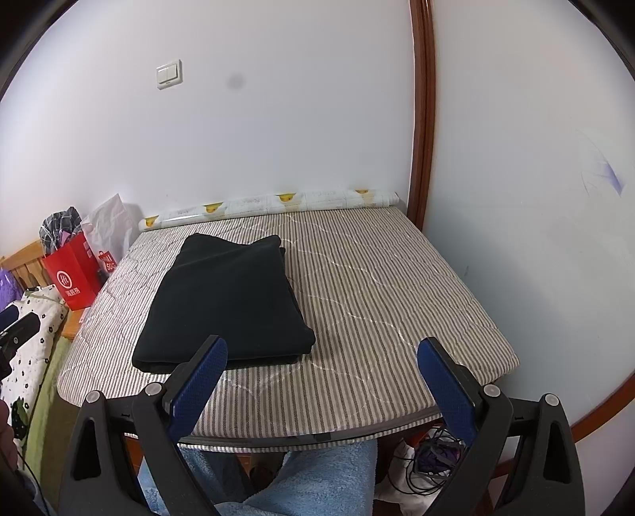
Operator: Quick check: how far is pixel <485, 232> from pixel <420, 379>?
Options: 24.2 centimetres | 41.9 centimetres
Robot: 41.9 centimetres
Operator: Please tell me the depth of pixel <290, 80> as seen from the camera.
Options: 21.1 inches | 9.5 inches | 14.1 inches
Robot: 21.1 inches
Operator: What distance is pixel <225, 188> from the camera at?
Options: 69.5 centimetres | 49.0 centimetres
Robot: 69.5 centimetres
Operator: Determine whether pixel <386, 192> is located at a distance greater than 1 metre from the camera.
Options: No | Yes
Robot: No
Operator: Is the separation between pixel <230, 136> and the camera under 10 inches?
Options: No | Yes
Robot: No
